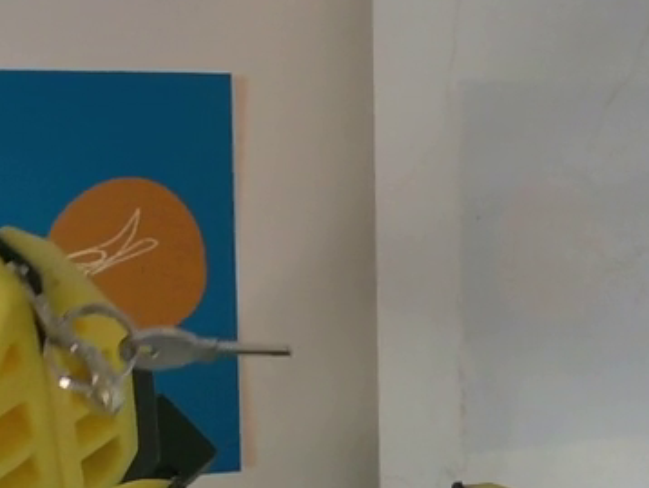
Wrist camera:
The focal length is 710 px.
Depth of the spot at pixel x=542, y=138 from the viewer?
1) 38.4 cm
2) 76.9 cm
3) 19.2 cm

1) 38.4 cm

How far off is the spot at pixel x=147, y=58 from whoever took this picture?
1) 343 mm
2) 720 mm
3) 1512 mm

2) 720 mm

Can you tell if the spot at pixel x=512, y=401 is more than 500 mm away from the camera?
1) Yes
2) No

2) No

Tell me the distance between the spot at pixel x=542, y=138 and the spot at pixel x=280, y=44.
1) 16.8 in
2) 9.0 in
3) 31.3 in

1) 16.8 in

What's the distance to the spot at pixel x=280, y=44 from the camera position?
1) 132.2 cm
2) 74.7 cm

2) 74.7 cm

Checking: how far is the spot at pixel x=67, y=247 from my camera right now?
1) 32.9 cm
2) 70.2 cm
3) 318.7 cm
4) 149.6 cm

2) 70.2 cm

